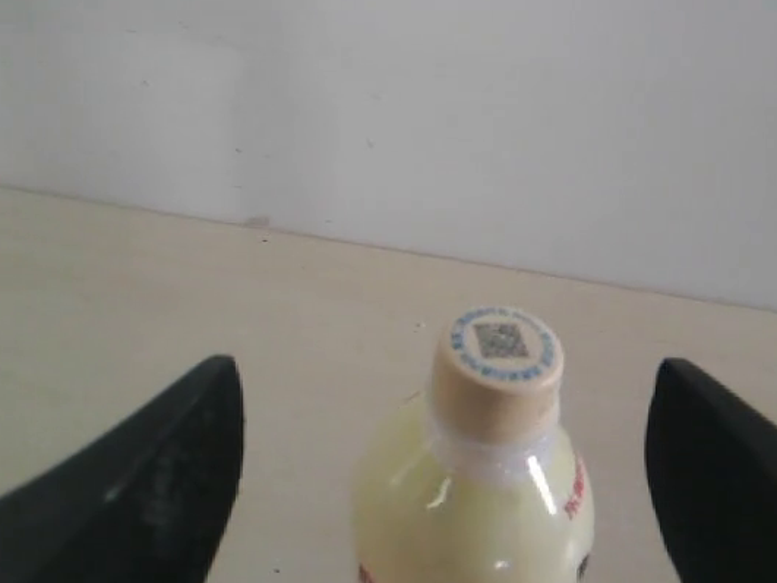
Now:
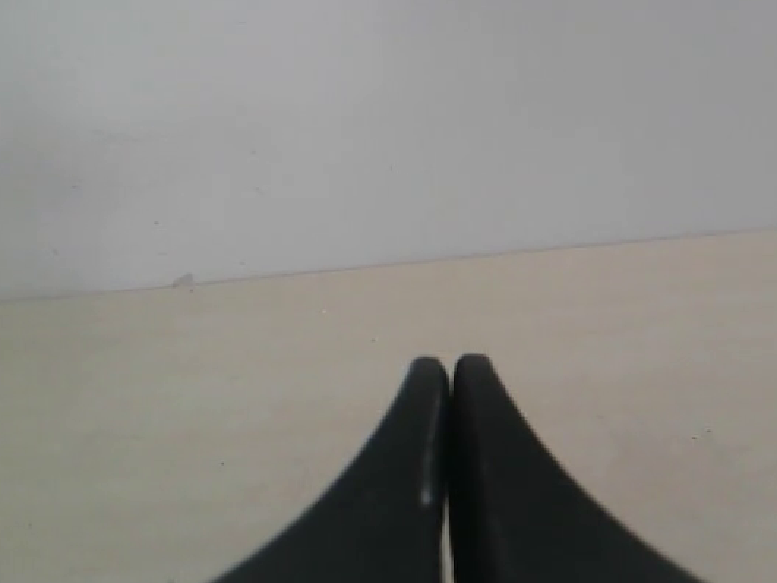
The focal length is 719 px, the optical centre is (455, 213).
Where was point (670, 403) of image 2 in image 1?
out of view
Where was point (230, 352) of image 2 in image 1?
[300, 366]
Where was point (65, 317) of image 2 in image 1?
[112, 244]
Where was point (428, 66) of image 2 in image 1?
[637, 49]
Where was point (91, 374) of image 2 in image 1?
[129, 353]
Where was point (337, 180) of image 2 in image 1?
[471, 161]
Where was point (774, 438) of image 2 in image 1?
out of view
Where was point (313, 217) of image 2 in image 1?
[430, 196]
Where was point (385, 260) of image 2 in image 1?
[502, 264]
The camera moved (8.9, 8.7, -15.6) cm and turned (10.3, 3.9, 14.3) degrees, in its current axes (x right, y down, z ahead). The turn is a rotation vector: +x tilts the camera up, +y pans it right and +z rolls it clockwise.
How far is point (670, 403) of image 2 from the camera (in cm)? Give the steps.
Match in image 1: out of view, so can't triangulate
Depth ≈ 47.5 cm
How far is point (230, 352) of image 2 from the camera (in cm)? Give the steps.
Match in image 1: (300, 366)
Lens distortion: small
With the camera's turn undone = (300, 366) rotated by (-10.3, -3.9, -14.3) degrees = (300, 554)
Parallax in y = 554 − 352 = 202 px
Pixels from centre = 554 − 213 = 341 px
Depth = (focal length × move down − pixels from centre × move ahead) ÷ parallax = (719 × 8.7 − 341 × (-15.6)) ÷ 202 = (6255.3 − (-5319.6)) ÷ 202 = 11574.9 ÷ 202 = 57.3 cm
